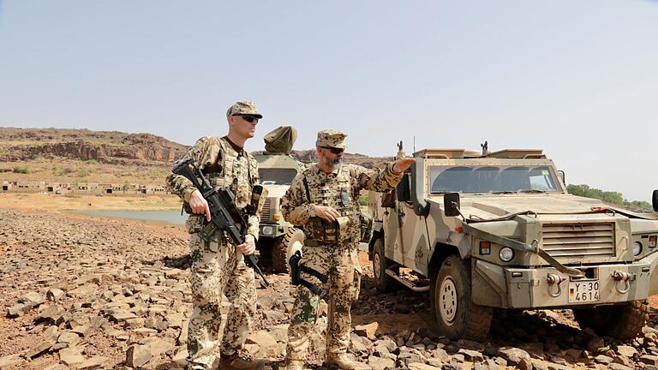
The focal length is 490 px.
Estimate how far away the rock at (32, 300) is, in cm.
561.7
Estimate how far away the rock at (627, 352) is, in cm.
451.6
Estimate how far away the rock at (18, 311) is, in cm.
530.7
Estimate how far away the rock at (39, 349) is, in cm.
412.5
